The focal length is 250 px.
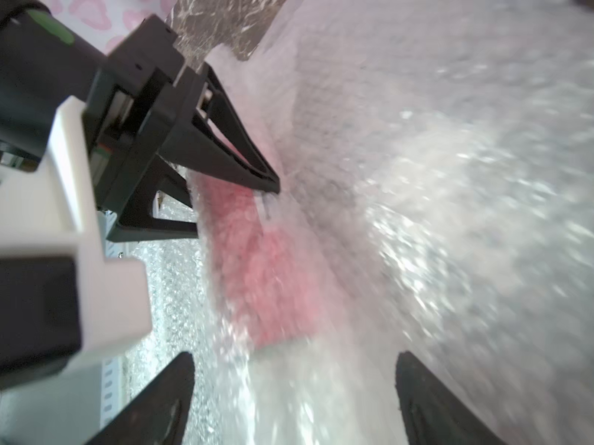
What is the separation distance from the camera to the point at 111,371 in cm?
28.1

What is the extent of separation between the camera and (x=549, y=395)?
0.103 meters

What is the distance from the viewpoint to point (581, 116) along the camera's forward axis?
115 millimetres

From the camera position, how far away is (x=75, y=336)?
68mm

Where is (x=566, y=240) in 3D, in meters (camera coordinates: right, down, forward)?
(0.116, 0.007, 0.109)

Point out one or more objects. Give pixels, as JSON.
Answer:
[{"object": "wrapped bottle", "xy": [266, 270]}]

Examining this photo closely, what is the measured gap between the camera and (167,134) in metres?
0.107

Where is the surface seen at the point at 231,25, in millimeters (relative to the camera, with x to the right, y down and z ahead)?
(-81, -225, 304)

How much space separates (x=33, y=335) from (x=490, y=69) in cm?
21.8

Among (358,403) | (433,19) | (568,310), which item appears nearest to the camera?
(568,310)

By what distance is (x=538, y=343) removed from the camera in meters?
0.108

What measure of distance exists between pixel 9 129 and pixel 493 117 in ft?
0.744

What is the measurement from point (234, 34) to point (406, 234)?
0.969 feet

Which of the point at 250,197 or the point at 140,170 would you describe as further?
the point at 250,197

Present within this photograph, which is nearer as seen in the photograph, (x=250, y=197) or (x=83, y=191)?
(x=83, y=191)

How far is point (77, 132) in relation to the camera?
90 millimetres

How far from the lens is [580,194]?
0.110 metres

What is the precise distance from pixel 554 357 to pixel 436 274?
51 mm
